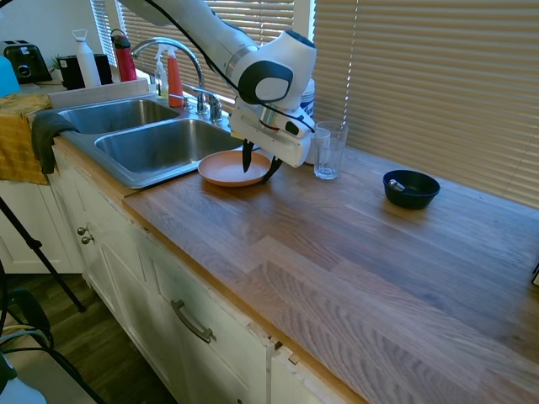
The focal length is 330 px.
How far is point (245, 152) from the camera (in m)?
0.807
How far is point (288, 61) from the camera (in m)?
0.595
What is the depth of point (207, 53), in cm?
62.3
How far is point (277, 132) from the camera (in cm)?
72.4
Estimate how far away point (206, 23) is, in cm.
57.5
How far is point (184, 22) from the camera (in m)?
0.547
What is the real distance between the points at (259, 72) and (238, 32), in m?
0.119
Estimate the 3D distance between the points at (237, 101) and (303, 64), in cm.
19.8
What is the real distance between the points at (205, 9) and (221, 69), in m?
0.098
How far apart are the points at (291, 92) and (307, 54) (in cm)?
7.4
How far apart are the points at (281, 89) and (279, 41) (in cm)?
8.1
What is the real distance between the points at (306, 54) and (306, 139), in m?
0.171
